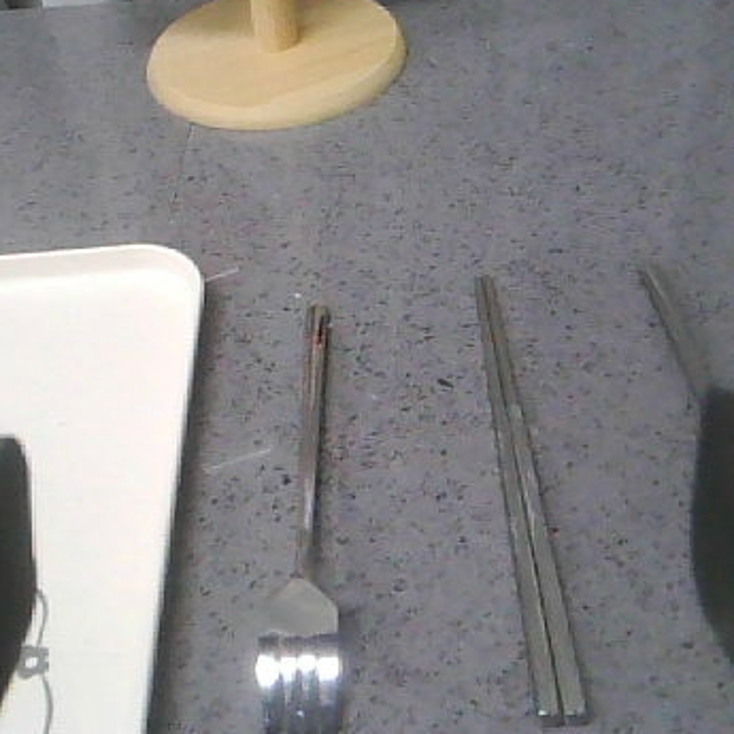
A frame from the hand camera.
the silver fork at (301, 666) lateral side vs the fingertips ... left
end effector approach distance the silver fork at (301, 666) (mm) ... 150
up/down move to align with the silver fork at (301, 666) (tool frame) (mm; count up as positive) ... -166
